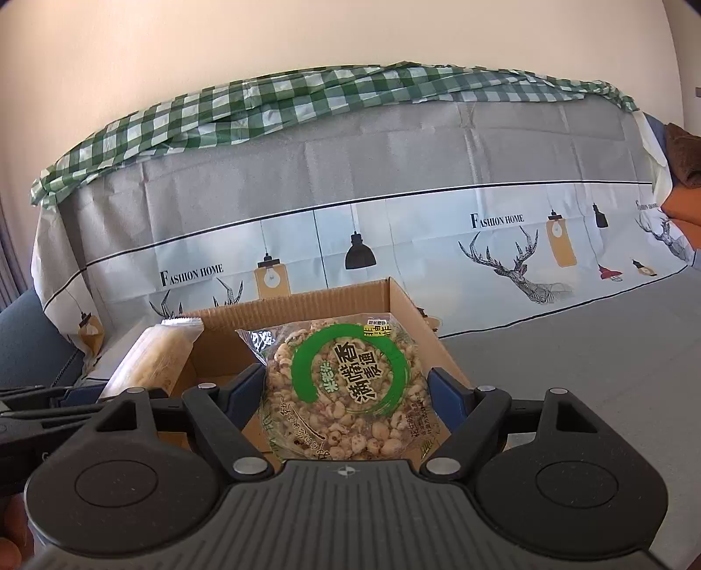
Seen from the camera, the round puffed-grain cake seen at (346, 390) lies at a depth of 125 mm.
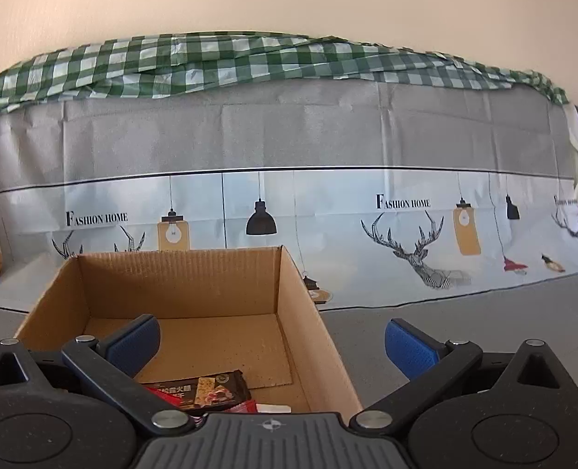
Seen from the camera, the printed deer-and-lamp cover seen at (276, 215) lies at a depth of 657 mm.
